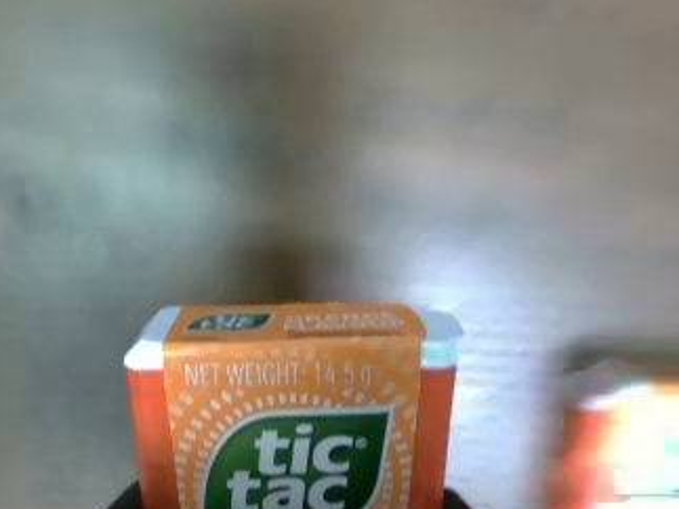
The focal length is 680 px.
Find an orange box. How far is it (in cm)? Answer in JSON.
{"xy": [291, 394], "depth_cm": 7.5}
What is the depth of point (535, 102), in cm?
12.8
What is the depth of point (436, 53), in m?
0.126
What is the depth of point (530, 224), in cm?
13.3
